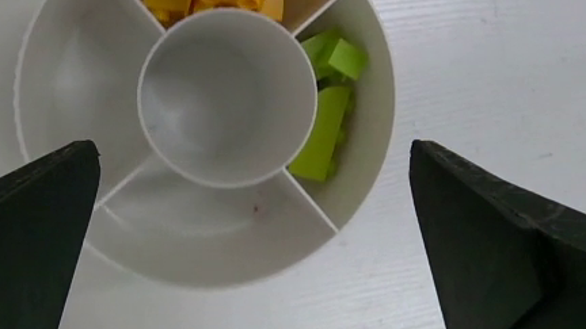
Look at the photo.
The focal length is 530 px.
Suppose the planner flips the frame vertically. Which side, left or right, holds the white bowl located at (175,229)? -> left
Which side of the frame, left or right, holds the white bowl located at (175,229)? -> left
